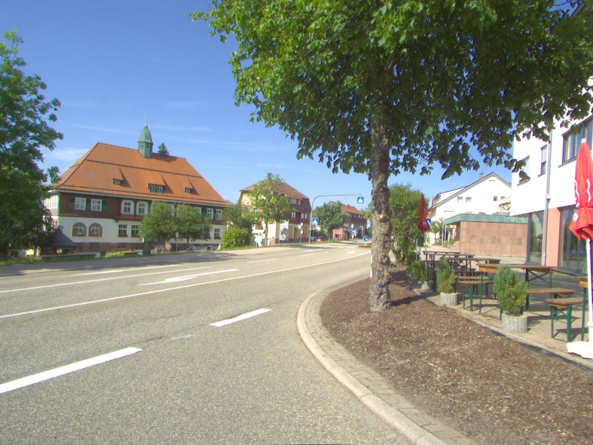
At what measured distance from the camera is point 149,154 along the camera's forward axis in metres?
68.0

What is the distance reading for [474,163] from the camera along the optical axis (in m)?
7.67

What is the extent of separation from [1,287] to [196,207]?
49612mm

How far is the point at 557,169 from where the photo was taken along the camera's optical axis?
47.8 feet

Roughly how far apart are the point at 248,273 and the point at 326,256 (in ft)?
37.3

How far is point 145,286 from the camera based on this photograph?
1038 centimetres

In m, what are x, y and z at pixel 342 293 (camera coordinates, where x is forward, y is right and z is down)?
(8.86, 1.14, 1.67)

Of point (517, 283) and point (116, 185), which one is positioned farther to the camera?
point (116, 185)

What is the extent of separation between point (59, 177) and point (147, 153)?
176 feet

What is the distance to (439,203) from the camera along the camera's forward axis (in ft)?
211

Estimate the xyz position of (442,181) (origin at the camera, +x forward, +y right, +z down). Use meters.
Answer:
(7.40, 3.03, -0.82)

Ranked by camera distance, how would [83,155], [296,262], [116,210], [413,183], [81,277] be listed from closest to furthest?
[81,277]
[413,183]
[296,262]
[116,210]
[83,155]

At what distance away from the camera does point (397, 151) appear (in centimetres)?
752

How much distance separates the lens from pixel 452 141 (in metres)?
7.17

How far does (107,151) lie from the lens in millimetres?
63329

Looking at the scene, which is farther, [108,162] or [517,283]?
[108,162]

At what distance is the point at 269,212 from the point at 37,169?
18.8 meters

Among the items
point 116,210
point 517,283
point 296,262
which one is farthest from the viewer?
point 116,210

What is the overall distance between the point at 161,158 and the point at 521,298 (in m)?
71.9

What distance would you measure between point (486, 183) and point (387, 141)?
64.8m

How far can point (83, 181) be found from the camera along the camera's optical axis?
2230 inches

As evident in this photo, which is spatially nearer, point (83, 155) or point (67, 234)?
point (67, 234)

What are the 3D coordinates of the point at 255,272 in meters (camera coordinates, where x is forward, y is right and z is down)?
(13.95, -1.55, 1.85)
